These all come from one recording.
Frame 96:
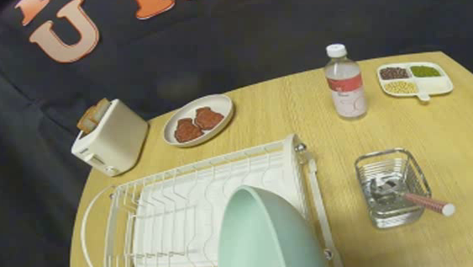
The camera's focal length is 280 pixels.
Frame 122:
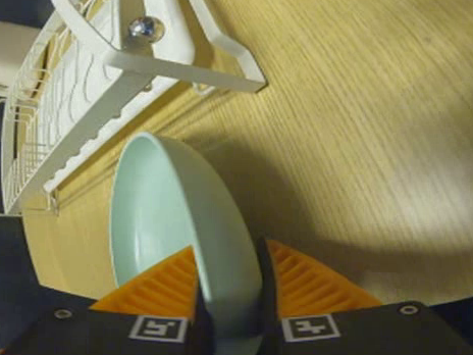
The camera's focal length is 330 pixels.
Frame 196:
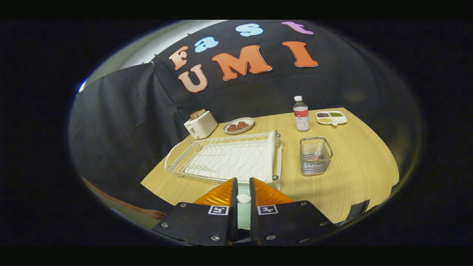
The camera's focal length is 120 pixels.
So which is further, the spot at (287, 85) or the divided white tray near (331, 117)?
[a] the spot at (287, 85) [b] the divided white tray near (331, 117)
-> [a]
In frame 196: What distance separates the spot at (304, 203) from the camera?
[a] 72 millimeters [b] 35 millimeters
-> [a]
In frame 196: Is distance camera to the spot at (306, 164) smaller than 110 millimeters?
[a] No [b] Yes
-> [a]
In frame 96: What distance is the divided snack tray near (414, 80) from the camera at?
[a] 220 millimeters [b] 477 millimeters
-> [b]
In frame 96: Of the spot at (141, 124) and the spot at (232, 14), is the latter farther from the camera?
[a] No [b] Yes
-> [a]
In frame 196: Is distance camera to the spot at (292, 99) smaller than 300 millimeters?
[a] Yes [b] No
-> [b]
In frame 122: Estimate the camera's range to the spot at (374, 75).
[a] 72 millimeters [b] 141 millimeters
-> [b]
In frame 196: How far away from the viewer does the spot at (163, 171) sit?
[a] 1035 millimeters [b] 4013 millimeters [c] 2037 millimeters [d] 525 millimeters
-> [d]
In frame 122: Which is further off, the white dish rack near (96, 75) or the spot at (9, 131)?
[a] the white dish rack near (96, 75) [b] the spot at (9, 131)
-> [b]
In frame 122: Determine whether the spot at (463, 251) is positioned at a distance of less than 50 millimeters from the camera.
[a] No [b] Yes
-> [a]
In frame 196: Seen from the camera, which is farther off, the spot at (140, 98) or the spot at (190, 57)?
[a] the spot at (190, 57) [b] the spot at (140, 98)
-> [b]
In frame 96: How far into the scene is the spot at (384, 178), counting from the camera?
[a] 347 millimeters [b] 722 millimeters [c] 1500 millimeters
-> [a]
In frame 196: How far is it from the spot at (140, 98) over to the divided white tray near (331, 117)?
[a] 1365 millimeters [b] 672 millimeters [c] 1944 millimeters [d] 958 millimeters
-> [a]
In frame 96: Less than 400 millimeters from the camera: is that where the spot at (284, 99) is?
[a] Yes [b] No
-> [b]
